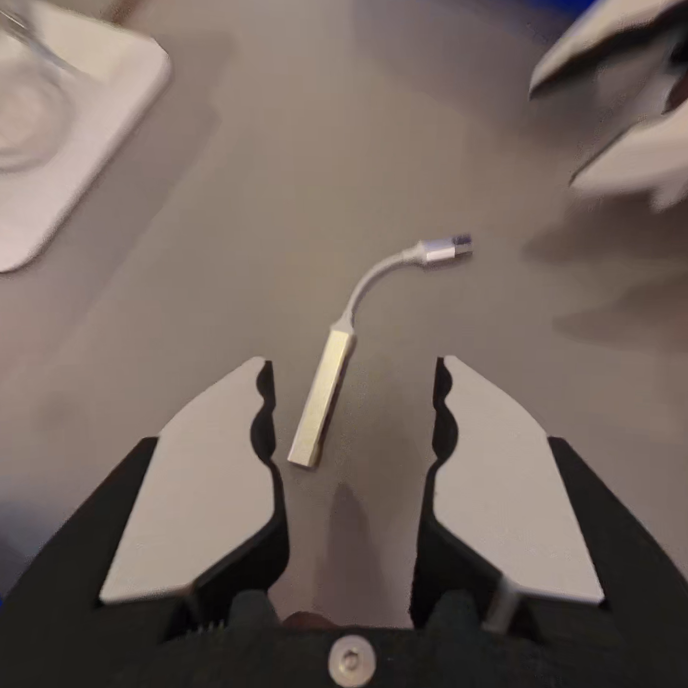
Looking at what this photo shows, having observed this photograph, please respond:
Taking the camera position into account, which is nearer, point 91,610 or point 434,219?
point 91,610

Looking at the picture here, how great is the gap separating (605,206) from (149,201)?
0.31 metres

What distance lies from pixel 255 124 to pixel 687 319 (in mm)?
318

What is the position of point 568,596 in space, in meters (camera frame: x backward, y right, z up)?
(-0.054, 0.034, -0.039)

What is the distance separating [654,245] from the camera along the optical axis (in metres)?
0.24

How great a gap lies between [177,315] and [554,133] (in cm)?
28.3

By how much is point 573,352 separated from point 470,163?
146 millimetres

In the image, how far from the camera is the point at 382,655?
0.148 ft

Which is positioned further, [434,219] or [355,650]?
[434,219]

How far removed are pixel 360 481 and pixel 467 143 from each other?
9.42 inches

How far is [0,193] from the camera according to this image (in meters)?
0.32

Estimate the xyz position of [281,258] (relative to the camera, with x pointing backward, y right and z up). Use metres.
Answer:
(-0.275, -0.041, 0.055)

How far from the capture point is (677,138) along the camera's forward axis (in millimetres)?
151

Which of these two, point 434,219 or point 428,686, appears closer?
point 428,686

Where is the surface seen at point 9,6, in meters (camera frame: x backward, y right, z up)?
(-0.333, -0.247, 0.246)

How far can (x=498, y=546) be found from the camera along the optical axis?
0.06 metres

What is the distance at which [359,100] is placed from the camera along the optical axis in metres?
0.31

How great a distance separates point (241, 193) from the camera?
29.8 cm

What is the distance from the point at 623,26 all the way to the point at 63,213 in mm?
347

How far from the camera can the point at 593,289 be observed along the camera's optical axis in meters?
0.24

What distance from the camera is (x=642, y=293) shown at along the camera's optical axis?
9.20 inches
